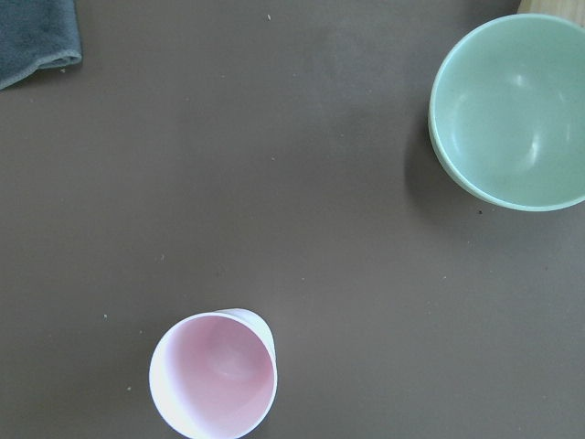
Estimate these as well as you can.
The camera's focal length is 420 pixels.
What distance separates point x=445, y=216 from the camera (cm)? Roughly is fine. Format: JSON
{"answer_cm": 33}
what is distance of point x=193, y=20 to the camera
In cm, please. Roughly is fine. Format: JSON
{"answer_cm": 35}
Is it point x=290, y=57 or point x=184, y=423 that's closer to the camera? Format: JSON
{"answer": "point x=184, y=423"}
